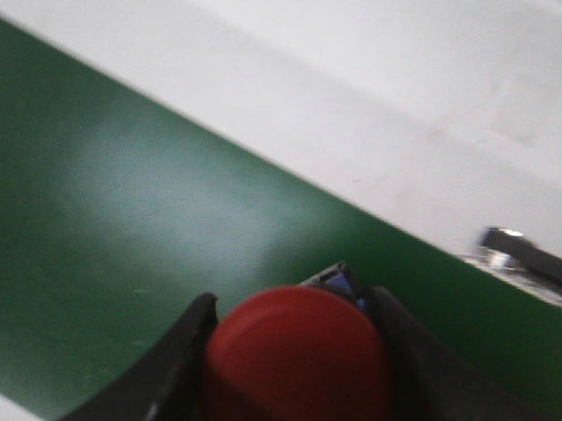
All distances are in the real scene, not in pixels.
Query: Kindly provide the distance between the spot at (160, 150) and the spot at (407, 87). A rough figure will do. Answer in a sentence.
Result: That's roughly 158 mm.
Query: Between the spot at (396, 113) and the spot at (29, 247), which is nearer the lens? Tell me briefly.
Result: The spot at (29, 247), by the look of it.
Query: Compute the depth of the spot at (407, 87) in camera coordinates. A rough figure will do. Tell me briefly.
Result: Roughly 297 mm.
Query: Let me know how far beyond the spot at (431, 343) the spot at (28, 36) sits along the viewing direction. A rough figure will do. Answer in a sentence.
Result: The spot at (28, 36) is 158 mm farther back.
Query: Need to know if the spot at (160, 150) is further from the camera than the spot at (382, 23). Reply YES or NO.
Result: NO
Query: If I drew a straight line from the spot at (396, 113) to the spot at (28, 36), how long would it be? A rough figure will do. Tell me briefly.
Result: 206 mm
